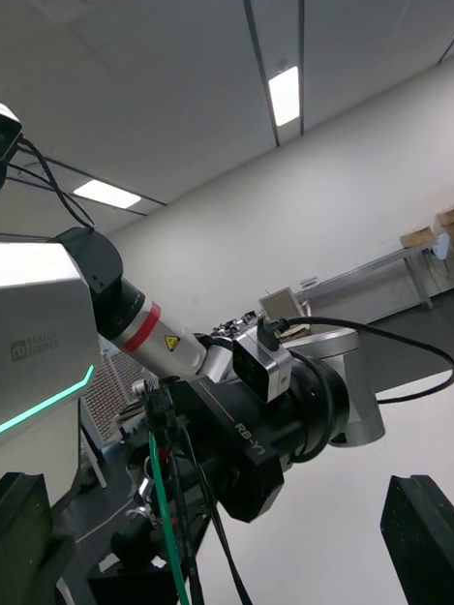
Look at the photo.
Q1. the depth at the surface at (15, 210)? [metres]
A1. 3.94m.

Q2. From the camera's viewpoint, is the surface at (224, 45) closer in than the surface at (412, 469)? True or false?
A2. False.

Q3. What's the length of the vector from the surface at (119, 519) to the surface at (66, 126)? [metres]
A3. 2.91m.

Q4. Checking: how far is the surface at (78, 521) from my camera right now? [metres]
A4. 2.87m.

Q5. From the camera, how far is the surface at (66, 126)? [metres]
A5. 2.85m.

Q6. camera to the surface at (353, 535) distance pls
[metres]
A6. 0.64m.

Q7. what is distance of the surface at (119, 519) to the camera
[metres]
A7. 2.64m.

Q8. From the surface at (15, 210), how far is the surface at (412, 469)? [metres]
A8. 4.31m.

